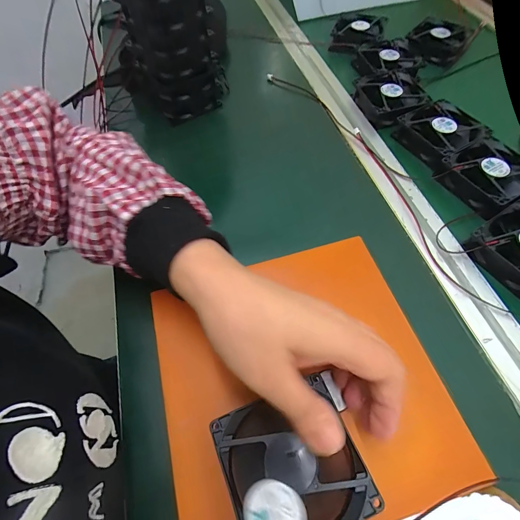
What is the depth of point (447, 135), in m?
0.362
